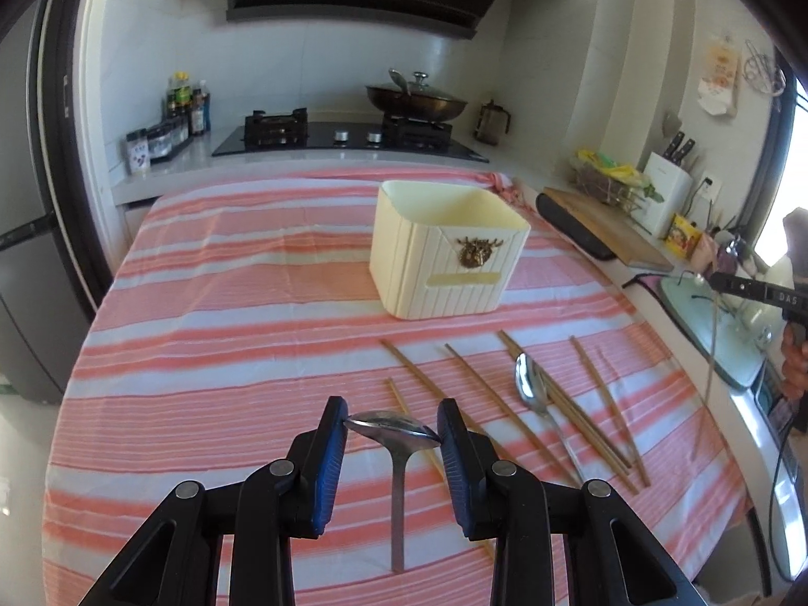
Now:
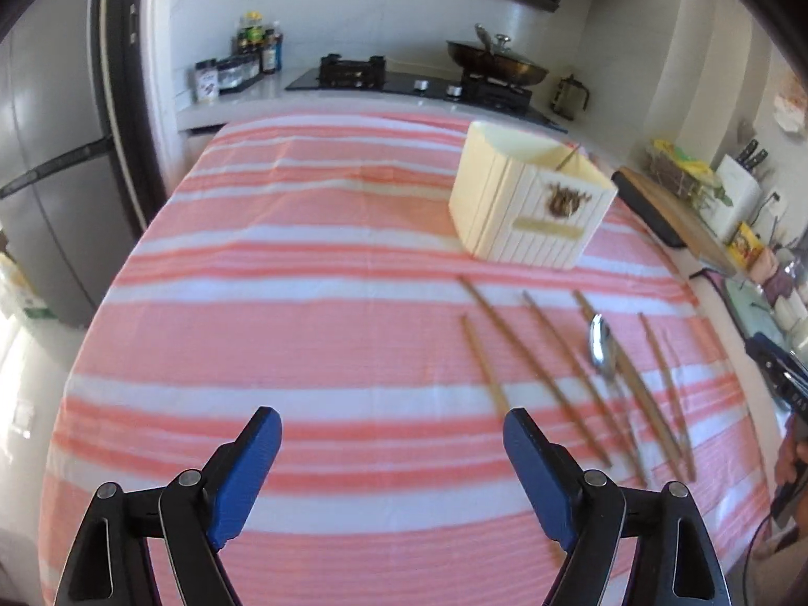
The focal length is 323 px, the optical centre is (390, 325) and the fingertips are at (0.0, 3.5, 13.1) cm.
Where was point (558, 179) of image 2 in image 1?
[466, 232]
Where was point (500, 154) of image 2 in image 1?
[405, 219]
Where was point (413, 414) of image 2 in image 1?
[349, 479]
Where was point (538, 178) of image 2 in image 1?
[444, 237]
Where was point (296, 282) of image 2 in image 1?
[233, 367]
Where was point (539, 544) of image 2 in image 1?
[486, 576]
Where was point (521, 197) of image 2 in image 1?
[430, 257]
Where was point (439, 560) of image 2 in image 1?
[393, 602]
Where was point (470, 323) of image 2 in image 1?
[394, 386]
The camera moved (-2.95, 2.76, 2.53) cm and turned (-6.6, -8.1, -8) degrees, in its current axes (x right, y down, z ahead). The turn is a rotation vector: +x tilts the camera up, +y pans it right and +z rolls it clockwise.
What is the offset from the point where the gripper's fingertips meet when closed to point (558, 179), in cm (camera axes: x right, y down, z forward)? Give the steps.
Match in image 1: (466, 232)
Lens distortion: too large to triangulate
Depth ≈ 25.4 cm
Right of the camera ≈ 16.0 cm
Down from the camera ≈ -13.9 cm
From the fingertips = (right, down, depth) − fingertips = (16.0, -13.9, 25.4) − (0.0, 3.5, 13.1) = (16.0, -17.4, 12.3) cm
Between the fingers? no
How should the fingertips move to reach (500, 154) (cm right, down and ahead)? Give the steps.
Match in image 1: (405, 219)
Lens distortion: too large to triangulate
Depth ≈ 25.4 cm
Right of the camera ≈ 10.1 cm
Down from the camera ≈ -15.7 cm
From the fingertips = (right, down, depth) − fingertips = (10.1, -15.7, 25.4) − (0.0, 3.5, 13.1) = (10.1, -19.2, 12.3) cm
Between the fingers? no
